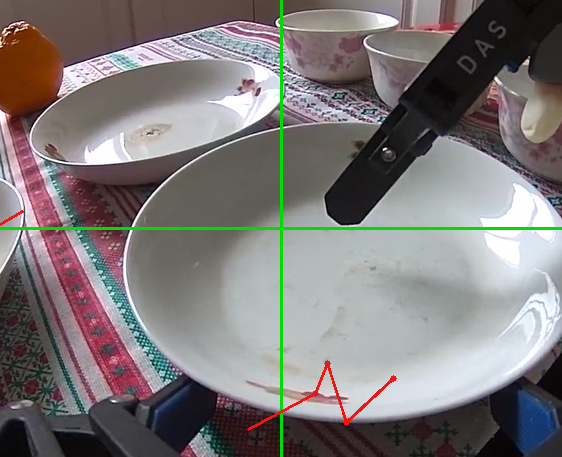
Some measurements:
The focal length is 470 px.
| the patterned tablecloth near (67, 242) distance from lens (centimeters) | 24.0 |
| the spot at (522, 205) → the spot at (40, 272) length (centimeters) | 23.3 |
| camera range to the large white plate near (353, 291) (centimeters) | 18.0 |
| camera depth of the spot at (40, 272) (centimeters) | 22.0 |
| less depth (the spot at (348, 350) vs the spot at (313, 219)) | spot at (348, 350) |
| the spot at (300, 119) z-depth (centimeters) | 34.5 |
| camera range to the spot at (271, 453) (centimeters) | 13.9 |
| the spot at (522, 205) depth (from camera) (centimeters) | 17.5 |
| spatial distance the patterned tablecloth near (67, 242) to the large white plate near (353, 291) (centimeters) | 16.1 |
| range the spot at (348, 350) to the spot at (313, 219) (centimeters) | 7.3 |
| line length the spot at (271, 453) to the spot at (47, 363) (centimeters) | 10.5 |
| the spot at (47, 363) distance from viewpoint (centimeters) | 17.4 |
